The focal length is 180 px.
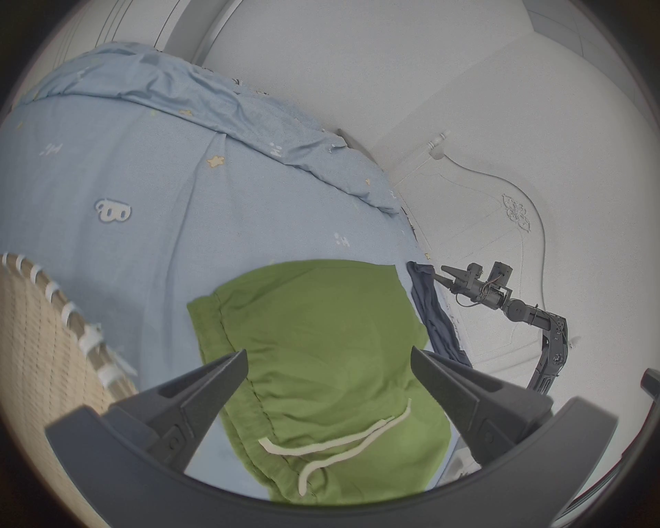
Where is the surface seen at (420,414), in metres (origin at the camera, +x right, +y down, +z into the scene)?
(0.188, 0.312, 0.278)

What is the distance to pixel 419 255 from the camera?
840 millimetres

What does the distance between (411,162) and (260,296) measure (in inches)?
53.26

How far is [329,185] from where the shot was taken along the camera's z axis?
52.1 centimetres

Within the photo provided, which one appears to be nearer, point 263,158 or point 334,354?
point 334,354

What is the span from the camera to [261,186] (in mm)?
310

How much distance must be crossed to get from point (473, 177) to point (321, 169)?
919 mm

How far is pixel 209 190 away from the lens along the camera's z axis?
225 millimetres

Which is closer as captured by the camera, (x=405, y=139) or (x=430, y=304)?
(x=430, y=304)

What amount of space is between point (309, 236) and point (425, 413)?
0.453 meters

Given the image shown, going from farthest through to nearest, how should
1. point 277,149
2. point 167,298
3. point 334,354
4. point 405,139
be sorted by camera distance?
point 405,139 → point 277,149 → point 334,354 → point 167,298

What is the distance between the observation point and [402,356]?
0.303m

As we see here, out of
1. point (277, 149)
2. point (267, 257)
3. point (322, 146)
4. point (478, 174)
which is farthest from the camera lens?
point (478, 174)

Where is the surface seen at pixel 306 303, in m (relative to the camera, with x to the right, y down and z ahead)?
(-0.031, 0.051, 0.231)

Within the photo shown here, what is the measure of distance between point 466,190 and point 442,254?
0.401 meters

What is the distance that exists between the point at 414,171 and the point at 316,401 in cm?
134.6

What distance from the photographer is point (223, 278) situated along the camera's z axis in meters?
0.190

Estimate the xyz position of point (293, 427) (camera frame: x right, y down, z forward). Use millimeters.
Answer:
(-35, 155, 131)

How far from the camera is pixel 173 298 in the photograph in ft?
0.462

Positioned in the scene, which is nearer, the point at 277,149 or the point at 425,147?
the point at 277,149

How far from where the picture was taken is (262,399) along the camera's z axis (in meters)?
0.132

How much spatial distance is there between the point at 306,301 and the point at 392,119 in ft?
5.802

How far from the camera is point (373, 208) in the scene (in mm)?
692
